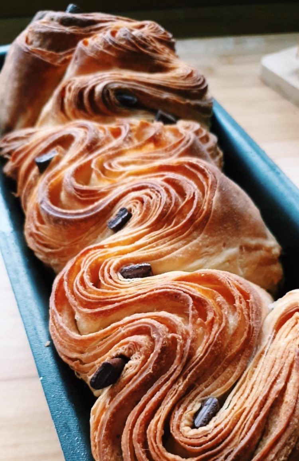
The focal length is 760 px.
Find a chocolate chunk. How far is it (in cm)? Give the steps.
Position in the image: (107, 373)
Edges: (91, 387), (126, 357)
Size in pixels = sqrt((126 - 91)^2 + (387 - 357)^2) = 46 px
Actual size: about 1.6 cm
Distance = focal length * actual size / size in pixels = 760 * 1.6 / 46 = 26.4 cm
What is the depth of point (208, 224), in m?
0.310
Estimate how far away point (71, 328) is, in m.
0.298
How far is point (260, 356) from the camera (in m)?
0.268
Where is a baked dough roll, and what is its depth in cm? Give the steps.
Position in the image: (129, 96)
Edges: (45, 106), (207, 92)
Size in pixels = sqrt((207 - 45)^2 + (106 - 92)^2) = 163 px
Actual size: about 8.3 cm
Distance = focal length * actual size / size in pixels = 760 * 8.3 / 163 = 38.7 cm
